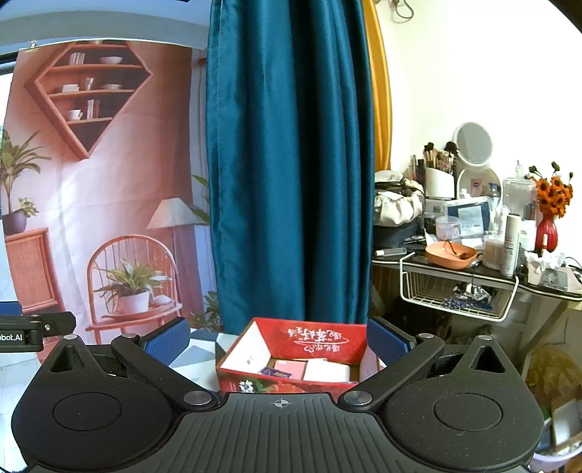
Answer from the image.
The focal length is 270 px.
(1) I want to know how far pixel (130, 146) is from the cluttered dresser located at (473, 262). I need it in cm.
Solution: 126.0 cm
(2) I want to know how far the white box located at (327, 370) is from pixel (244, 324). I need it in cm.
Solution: 32.0 cm
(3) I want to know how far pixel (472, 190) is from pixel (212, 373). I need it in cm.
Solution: 111.2 cm
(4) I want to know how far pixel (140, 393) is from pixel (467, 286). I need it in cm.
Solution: 82.4 cm
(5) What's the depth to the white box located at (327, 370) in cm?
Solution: 60.3 cm
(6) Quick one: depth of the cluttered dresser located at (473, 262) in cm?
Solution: 60.3 cm
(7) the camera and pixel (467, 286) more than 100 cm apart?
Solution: no
